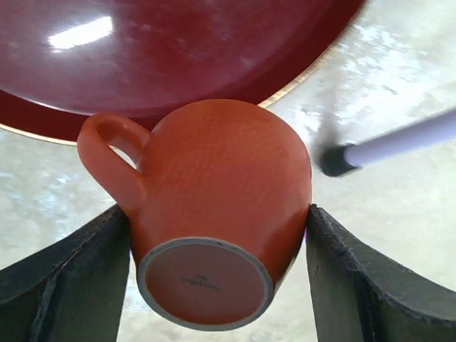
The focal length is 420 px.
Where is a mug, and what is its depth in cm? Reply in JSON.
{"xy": [213, 193], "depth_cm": 11.0}
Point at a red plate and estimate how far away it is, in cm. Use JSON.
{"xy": [55, 15], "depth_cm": 22.3}
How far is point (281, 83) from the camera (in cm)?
23.9
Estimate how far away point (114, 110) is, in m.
0.247
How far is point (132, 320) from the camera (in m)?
0.308
